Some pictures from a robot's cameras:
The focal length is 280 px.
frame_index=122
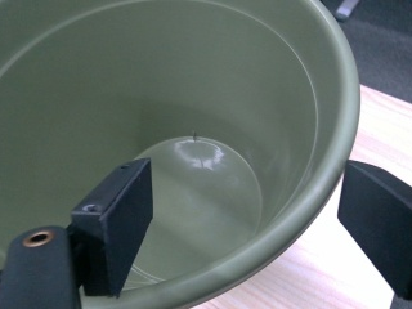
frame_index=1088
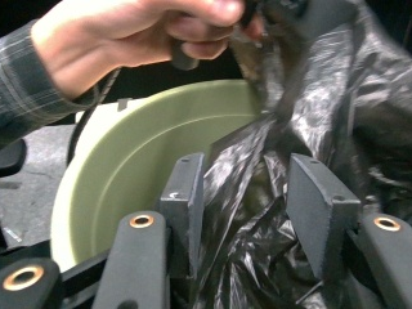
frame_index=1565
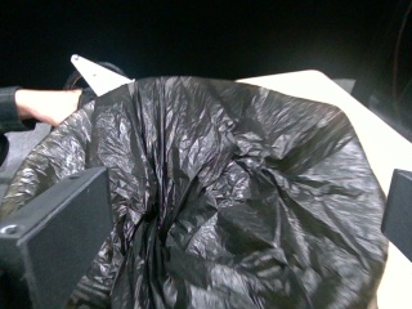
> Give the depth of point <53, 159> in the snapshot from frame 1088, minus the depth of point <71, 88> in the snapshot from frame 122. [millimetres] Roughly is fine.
1261 mm
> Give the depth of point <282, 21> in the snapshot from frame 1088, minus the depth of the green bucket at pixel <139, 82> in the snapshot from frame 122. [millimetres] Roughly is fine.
-88 mm
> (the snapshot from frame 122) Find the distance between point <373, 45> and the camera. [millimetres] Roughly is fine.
1349 mm
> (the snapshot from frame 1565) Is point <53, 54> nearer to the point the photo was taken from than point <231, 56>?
yep
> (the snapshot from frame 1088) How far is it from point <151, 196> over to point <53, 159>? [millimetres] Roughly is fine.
1440 mm
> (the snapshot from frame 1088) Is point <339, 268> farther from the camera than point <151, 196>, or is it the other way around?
point <151, 196>
